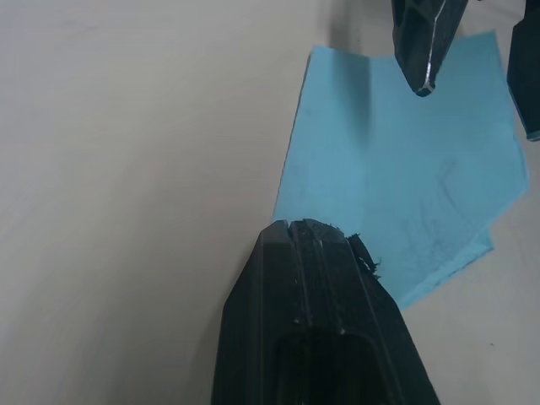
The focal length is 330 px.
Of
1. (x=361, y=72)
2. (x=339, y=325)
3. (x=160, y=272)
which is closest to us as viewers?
(x=339, y=325)

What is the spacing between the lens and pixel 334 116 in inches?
4.57

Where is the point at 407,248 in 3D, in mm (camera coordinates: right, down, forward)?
(41, 14, 100)

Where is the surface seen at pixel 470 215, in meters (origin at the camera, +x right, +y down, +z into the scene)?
(0.064, 0.004, 0.105)

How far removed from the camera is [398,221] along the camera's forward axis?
103 millimetres

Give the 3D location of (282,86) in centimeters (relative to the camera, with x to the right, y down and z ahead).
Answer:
(0.4, -4.3, 12.3)

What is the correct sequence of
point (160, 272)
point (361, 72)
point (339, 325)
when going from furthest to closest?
point (361, 72) > point (160, 272) > point (339, 325)

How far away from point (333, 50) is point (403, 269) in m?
0.092

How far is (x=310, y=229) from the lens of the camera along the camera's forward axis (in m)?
0.080

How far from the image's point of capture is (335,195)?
105 millimetres

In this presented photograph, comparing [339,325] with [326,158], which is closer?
[339,325]

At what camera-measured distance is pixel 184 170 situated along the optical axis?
10.2 cm

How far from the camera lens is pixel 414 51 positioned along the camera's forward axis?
9.8 cm

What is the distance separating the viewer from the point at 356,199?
106 mm

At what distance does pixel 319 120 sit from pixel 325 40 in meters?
0.048

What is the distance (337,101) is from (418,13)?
3.6 cm

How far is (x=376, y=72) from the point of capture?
0.130 m

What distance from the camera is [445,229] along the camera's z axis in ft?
0.339

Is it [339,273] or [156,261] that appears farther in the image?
[156,261]

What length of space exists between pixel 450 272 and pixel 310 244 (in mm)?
55

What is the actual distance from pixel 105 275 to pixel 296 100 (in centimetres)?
8.4

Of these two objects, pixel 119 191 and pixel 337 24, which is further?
pixel 337 24
